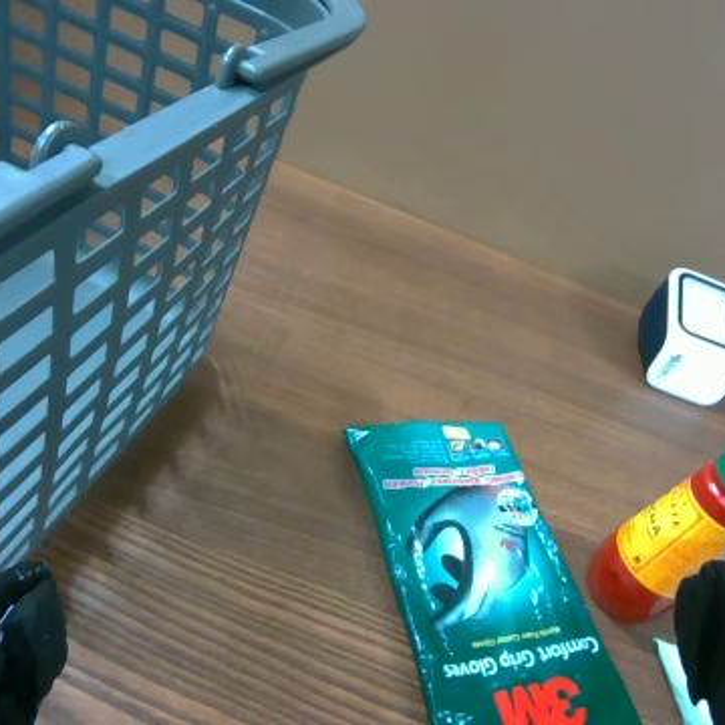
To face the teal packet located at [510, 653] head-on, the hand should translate 8 cm to the right and 26 cm down.
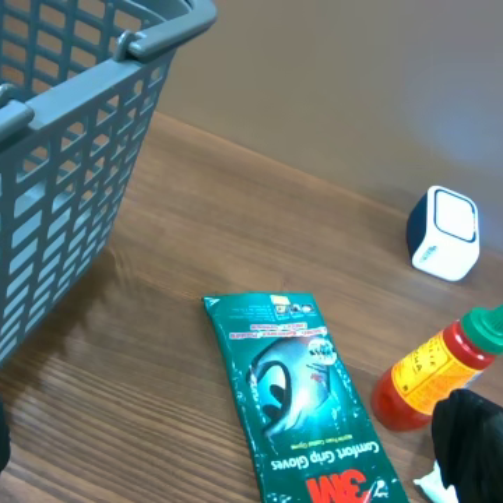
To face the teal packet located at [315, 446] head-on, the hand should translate 8 cm to the right and 26 cm down.
